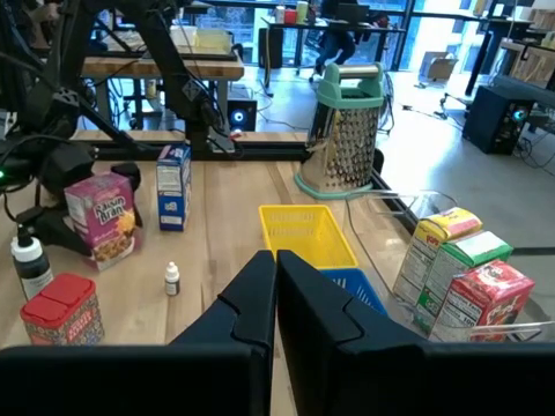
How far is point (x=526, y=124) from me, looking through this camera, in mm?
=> about 3319 millimeters
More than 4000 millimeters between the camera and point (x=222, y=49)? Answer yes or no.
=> no
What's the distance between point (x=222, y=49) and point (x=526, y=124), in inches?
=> about 112.4 inches
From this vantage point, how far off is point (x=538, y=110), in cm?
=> about 320.5 centimeters
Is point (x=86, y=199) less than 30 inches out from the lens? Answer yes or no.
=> yes
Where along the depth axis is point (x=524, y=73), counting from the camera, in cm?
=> about 323.3 centimeters
